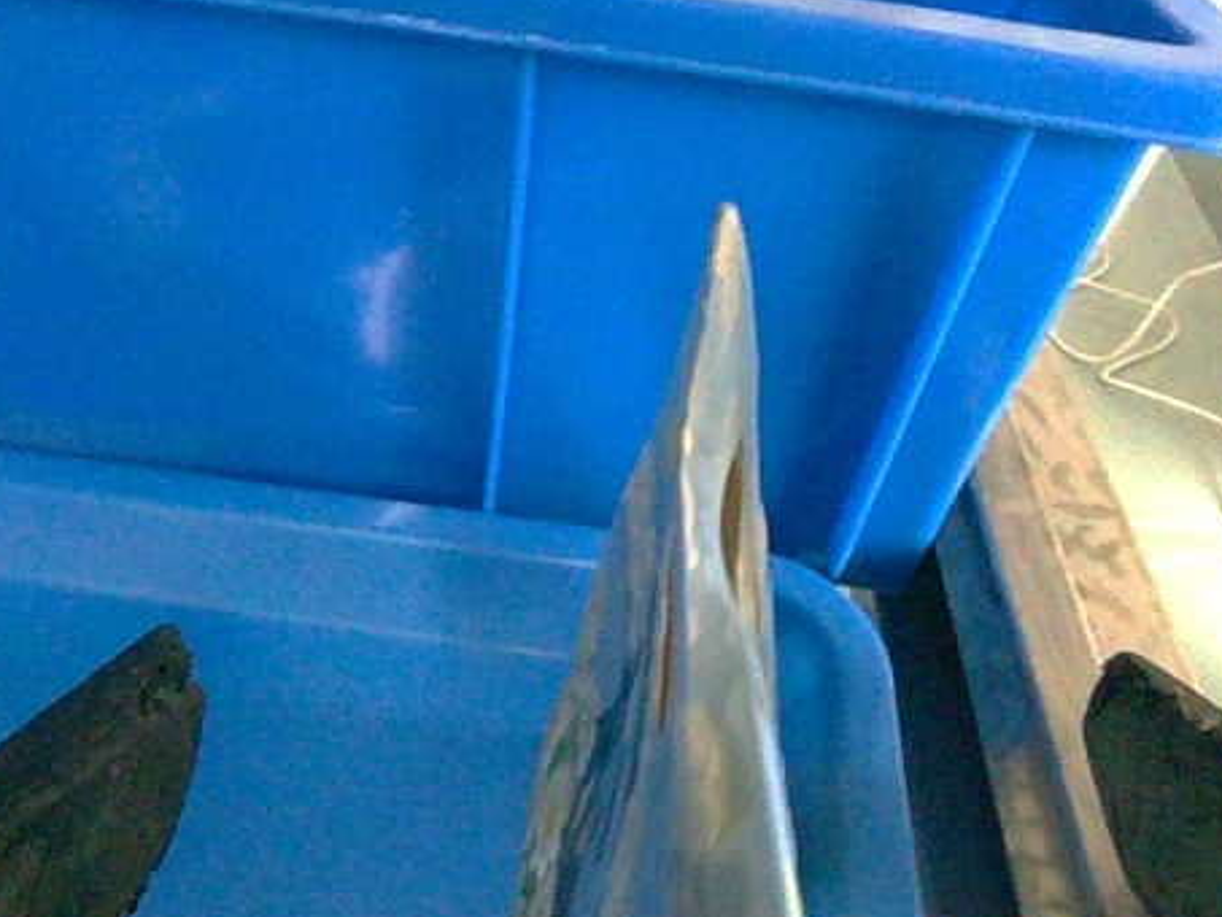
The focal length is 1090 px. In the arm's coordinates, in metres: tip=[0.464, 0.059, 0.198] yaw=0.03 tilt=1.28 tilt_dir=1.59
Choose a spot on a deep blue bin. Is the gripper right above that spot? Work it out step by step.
Deep blue bin: pixel (470, 157)
Going straight down, the gripper lands: below the image
Error right in the image: about -0.028 m
Error up in the image: about 0.141 m
Image right, in the arm's axes = (cos(yaw), sin(yaw)) = (cos(0.03), sin(0.03)) = (1.000, 0.030)
Image up, in the arm's axes = (-sin(yaw), cos(yaw)) = (-0.030, 1.000)
Move = error right * image right + error up * image up = -0.028 * (1.000, 0.030) + 0.141 * (-0.030, 1.000) = (-0.032, 0.140) m
Goal = tip + move = (0.464, 0.059) + (-0.032, 0.140) = (0.432, 0.199) m
Length of the move = sqrt((-0.032)^2 + 0.140^2) = 0.144 m
Lined up (within 0.02 m)? 0.144 >= 0.02, so no
